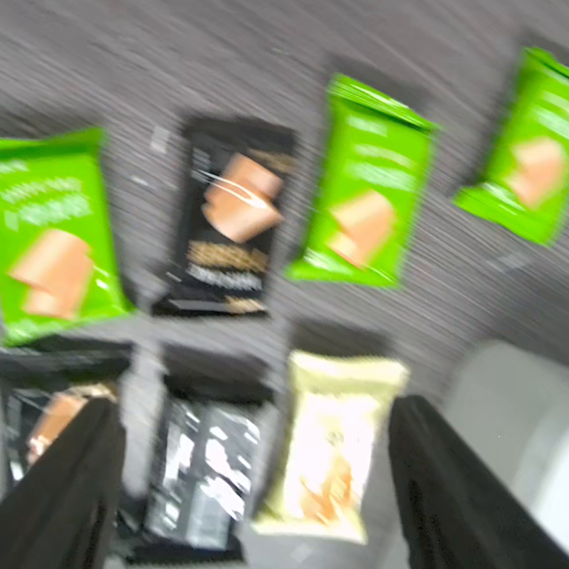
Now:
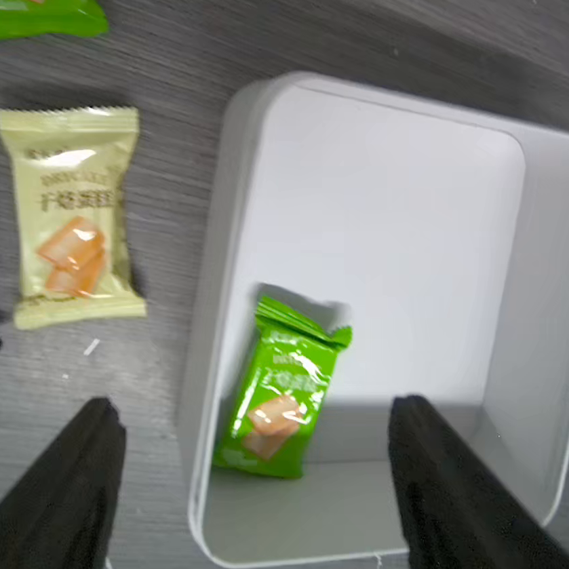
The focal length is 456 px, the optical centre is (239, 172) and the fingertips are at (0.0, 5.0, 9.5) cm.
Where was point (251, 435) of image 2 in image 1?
out of view
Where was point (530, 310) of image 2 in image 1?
out of view
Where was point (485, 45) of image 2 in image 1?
out of view
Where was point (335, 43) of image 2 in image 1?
[562, 315]
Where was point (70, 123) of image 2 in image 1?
[351, 371]
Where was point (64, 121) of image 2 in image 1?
[347, 368]
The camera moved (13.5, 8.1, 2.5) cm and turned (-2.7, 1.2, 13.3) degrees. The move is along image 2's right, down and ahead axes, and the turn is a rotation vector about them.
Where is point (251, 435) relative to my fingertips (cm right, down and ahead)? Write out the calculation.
Match in image 1: out of view, so can't triangulate
Depth ≈ 20.9 cm
Right of the camera ≈ 0.5 cm
Down from the camera ≈ 11.3 cm
From the fingertips = (right, down, depth) − fingertips = (0.5, 11.3, 20.9) − (0.0, 5.0, 9.5) = (0.5, 6.3, 11.4) cm
Between the fingers? no
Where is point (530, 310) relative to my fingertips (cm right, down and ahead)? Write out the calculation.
Match in image 1: out of view, so can't triangulate
Depth ≈ 25.3 cm
Right of the camera ≈ 16.2 cm
Down from the camera ≈ 7.2 cm
From the fingertips = (right, down, depth) − fingertips = (16.2, 7.2, 25.3) − (0.0, 5.0, 9.5) = (16.2, 2.2, 15.8) cm
Between the fingers? no
